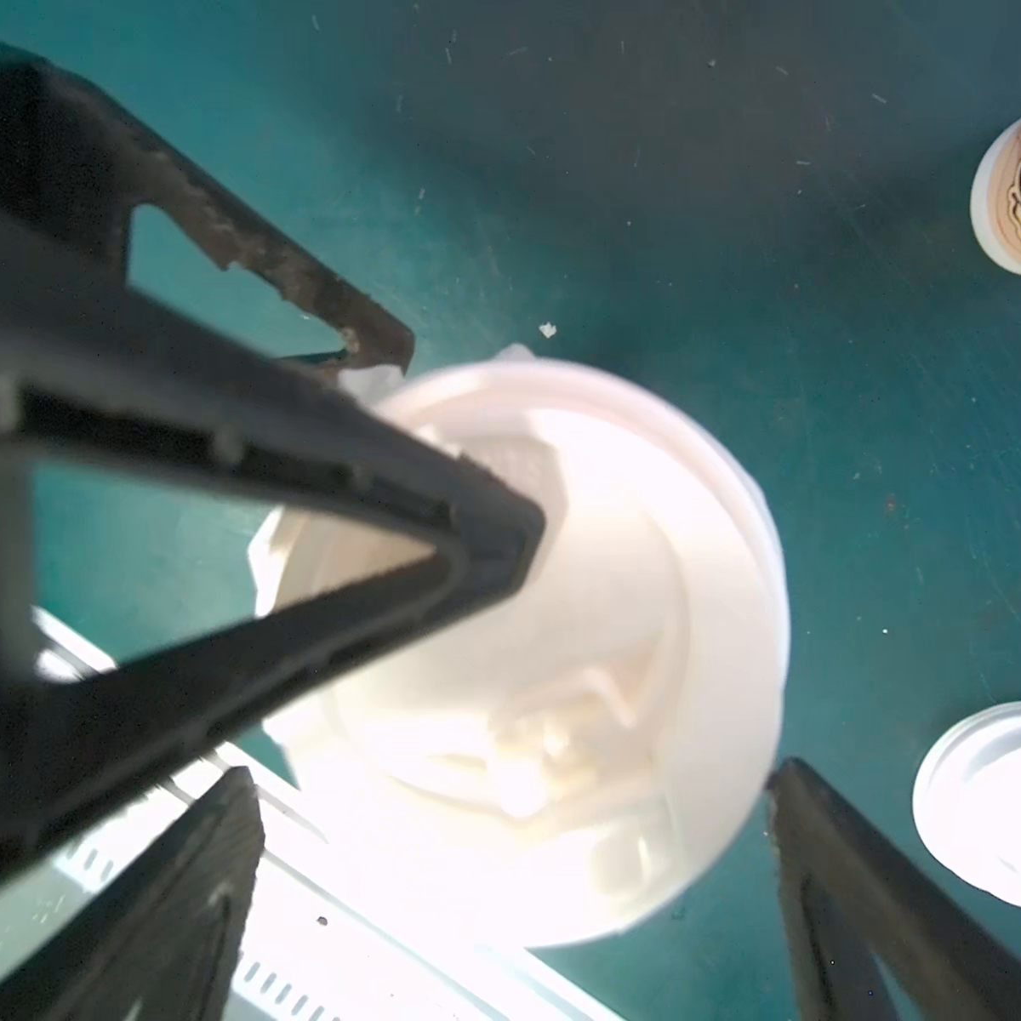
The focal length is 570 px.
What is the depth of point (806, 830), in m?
0.085
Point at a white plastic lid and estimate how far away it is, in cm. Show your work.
Position in the image: (613, 661)
Endpoints: (455, 927), (642, 389)
Span in the image = sqrt((642 - 455)**2 + (927 - 389)**2) = 570 px
Real span ~ 8.6 cm
Depth = focal length * real span / span in the image = 570 * 8.6 / 570 = 8.6 cm
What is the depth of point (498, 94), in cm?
24.4
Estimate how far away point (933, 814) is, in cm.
27.0
